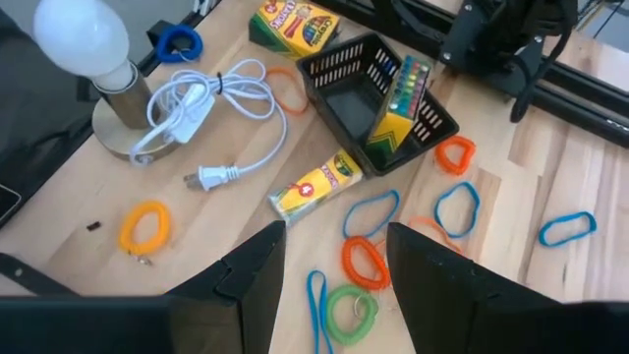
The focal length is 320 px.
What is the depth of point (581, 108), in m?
0.408
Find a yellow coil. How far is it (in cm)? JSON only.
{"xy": [144, 226], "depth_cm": 30.9}
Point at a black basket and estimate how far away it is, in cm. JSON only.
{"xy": [339, 74], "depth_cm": 39.1}
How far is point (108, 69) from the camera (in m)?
0.248
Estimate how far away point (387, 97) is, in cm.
31.3
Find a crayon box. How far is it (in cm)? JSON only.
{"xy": [314, 184], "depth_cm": 32.1}
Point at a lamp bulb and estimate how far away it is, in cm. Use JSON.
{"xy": [84, 34], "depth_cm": 22.3}
